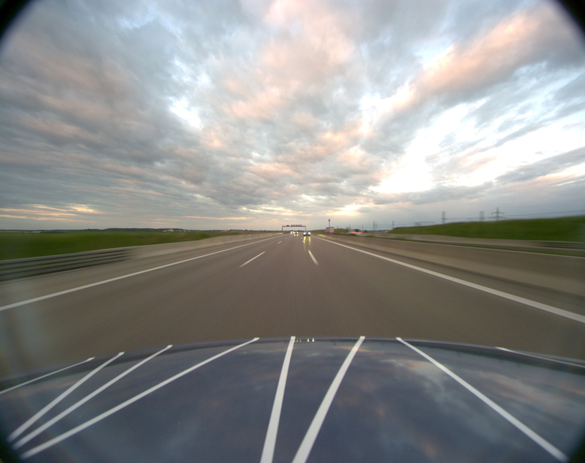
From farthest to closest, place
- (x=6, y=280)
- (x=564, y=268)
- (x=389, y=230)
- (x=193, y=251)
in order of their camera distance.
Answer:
(x=389, y=230), (x=193, y=251), (x=6, y=280), (x=564, y=268)

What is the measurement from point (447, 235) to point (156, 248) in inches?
1747

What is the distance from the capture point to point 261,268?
9.66 metres

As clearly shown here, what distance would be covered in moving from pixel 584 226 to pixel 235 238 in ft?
134

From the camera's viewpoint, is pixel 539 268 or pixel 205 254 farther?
pixel 205 254

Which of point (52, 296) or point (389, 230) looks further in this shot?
point (389, 230)

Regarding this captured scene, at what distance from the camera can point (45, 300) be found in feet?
18.2

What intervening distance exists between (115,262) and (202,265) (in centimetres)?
502

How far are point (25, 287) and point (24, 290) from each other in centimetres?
69

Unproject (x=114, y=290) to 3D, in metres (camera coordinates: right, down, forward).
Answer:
(-5.50, 1.74, 6.30)

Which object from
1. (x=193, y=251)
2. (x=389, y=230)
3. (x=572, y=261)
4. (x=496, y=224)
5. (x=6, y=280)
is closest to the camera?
(x=572, y=261)

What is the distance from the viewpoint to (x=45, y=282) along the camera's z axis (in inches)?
305

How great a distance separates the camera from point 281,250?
58.8 feet

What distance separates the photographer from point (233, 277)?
7.71 m

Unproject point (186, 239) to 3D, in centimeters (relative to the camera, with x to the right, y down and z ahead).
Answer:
(-1236, 62, 2383)

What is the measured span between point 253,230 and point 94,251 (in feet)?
158

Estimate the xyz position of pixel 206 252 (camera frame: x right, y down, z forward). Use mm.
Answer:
(-7470, 1614, 17645)

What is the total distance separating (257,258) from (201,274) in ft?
15.2

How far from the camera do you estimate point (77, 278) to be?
8.26 meters

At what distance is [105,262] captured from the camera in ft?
35.3

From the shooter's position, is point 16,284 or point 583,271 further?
point 16,284

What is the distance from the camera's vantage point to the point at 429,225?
4774 cm

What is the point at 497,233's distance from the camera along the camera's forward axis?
29.0 m
